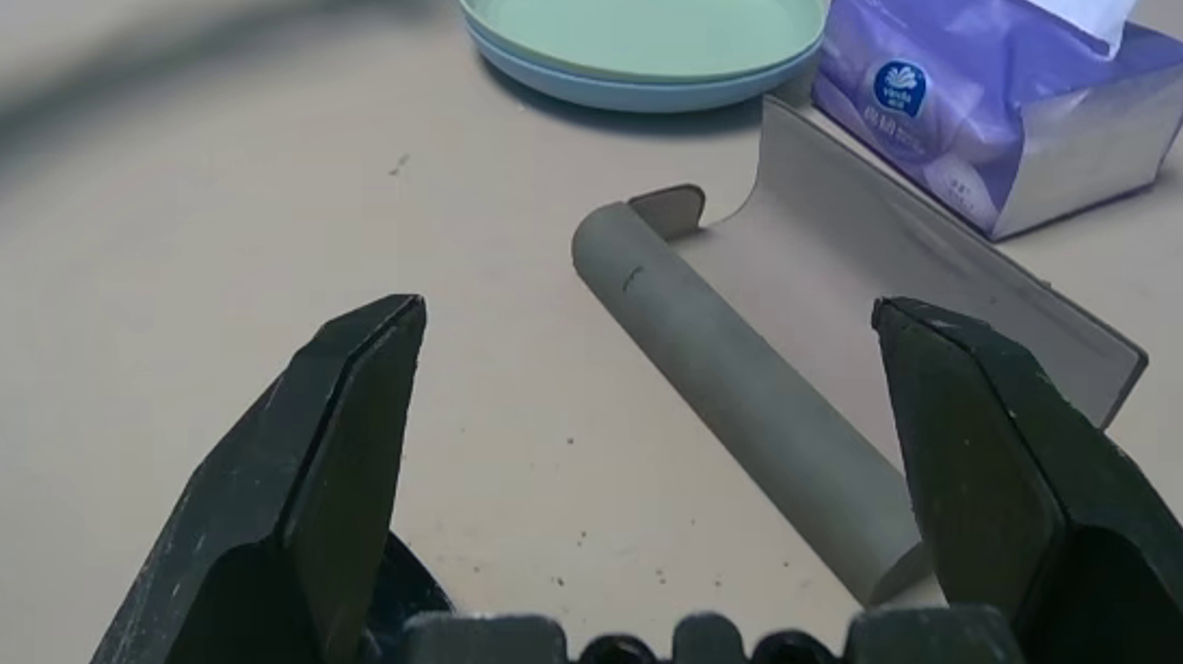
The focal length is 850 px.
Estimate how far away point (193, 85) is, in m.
0.401
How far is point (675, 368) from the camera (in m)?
0.262
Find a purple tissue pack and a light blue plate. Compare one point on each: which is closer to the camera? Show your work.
Purple tissue pack: pixel (1028, 124), depth ≈ 30.5 cm
Light blue plate: pixel (647, 98), depth ≈ 36.9 cm
Depths: 30.5 < 36.9
Answer: purple tissue pack
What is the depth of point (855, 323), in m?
0.281
